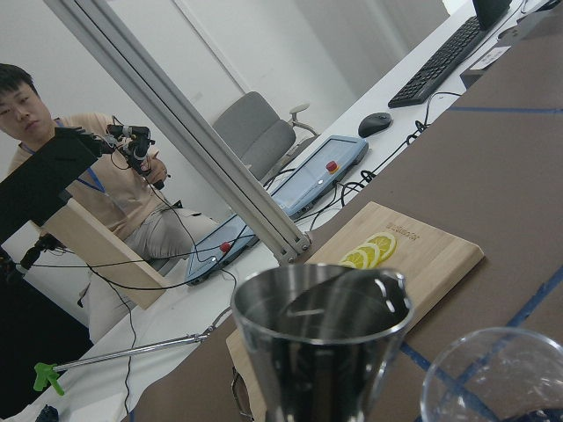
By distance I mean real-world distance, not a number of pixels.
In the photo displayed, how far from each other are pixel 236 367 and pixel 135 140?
2.853 ft

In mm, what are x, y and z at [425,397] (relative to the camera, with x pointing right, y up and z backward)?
(62, -79, -175)

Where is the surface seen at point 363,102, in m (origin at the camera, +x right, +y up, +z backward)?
(0.283, 0.385, -1.418)

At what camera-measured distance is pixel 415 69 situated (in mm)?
1336

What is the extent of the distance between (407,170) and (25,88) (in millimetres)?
1298

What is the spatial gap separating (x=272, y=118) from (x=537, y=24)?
1846 mm

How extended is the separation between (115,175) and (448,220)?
1416 millimetres

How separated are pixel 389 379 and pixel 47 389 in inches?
52.41

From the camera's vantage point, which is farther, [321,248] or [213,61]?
[213,61]

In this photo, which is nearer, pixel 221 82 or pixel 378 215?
pixel 378 215

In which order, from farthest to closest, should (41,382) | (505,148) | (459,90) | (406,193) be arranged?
(41,382) > (459,90) > (406,193) > (505,148)

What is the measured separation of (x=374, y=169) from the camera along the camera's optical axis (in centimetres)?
101.9

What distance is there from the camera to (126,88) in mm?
576

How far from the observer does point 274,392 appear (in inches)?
8.82

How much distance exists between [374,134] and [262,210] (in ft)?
2.017

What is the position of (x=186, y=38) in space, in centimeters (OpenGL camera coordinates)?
(-55.5, 102.3, -238.8)

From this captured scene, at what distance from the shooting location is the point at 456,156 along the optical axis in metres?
0.645

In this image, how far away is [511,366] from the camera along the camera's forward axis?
0.173 meters

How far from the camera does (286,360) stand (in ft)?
0.696

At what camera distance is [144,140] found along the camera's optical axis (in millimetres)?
1240

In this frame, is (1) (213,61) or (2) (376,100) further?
(1) (213,61)

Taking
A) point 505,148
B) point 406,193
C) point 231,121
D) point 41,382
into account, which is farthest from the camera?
point 231,121

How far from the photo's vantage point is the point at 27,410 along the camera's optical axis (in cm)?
129.4
